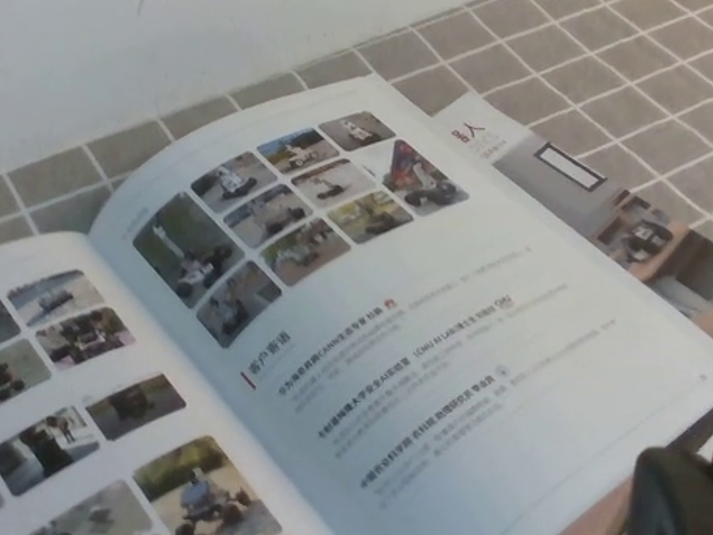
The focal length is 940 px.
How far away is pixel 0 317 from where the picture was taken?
0.461 m

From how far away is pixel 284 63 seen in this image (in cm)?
62.8

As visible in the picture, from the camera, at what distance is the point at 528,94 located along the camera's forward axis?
0.629 m

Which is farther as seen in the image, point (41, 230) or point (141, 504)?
point (41, 230)

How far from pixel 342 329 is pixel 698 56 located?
14.66 inches

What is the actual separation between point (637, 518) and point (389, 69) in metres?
0.550

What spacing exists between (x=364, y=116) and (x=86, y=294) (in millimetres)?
197

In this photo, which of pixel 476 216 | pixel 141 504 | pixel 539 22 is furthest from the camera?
pixel 539 22

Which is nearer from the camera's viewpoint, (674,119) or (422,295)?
(422,295)

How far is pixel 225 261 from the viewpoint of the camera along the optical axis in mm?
482

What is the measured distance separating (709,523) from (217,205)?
0.428 metres

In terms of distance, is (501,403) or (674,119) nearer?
(501,403)

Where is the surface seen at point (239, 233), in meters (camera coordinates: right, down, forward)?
(-0.061, -0.018, 0.489)

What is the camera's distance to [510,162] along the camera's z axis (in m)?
0.567

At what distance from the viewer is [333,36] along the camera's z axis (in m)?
0.637

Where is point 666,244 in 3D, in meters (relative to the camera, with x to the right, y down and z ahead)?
(0.172, -0.013, 0.529)

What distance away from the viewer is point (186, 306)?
18.84 inches

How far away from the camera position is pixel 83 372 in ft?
1.452

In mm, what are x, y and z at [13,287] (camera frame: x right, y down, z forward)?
(-174, 10, 475)

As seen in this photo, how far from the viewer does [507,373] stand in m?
0.434

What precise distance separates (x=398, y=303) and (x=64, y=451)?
16.8 cm

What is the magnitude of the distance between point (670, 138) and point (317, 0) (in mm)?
241

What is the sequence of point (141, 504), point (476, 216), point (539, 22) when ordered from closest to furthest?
point (141, 504) < point (476, 216) < point (539, 22)
